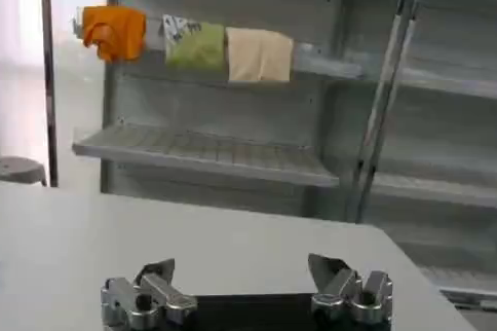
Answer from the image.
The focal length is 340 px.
From this photo, how wide is the fabric located at <260, 48> in centimetres? Just the number.
19.0

How far away from the viewer does the fabric located at <260, 48> sit in centimetres? Just the number.
102.4

